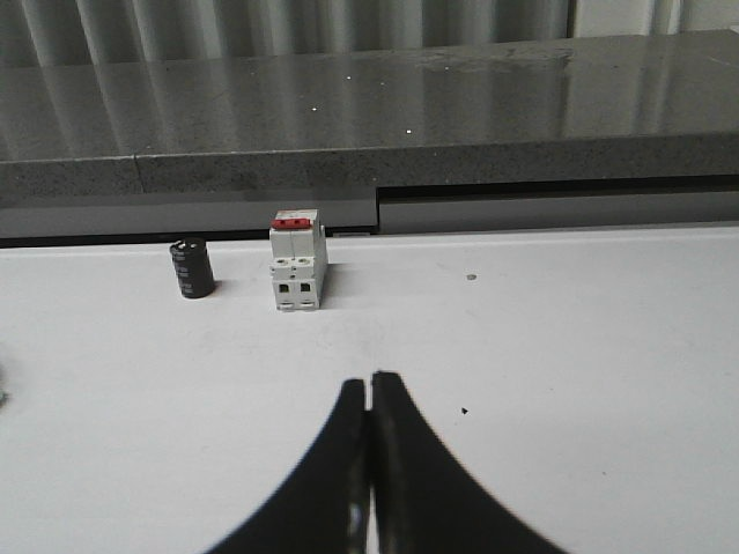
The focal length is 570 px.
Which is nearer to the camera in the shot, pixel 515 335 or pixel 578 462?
pixel 578 462

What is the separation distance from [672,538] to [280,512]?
279mm

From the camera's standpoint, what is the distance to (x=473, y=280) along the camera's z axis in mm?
501

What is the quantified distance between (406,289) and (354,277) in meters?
0.053

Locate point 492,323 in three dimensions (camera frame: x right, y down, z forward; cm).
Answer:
(9.5, 3.6, 44.3)

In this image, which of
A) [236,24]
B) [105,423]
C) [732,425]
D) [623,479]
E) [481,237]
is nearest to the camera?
[623,479]

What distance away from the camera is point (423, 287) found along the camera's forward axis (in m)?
0.497

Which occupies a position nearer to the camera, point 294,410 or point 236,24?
point 294,410

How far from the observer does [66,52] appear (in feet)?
3.533

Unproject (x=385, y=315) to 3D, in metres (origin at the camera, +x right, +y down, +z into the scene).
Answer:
(0.013, 0.031, 0.463)

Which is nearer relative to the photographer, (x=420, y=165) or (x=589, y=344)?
(x=589, y=344)

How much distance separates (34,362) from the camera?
44.0 cm

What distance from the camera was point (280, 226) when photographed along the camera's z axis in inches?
17.95

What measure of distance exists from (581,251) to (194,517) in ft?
1.313

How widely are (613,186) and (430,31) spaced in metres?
0.570

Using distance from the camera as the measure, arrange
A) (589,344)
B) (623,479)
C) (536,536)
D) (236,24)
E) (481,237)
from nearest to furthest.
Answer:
1. (536,536)
2. (623,479)
3. (589,344)
4. (481,237)
5. (236,24)

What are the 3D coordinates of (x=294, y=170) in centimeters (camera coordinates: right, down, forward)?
(-7.3, -10.4, 55.2)

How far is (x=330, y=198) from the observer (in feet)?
1.899

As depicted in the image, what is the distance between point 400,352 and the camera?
1.373 ft

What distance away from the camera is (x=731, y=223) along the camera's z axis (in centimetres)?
56.9

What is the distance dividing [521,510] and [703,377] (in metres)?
0.170

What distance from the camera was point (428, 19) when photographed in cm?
100.1

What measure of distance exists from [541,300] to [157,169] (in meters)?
0.379
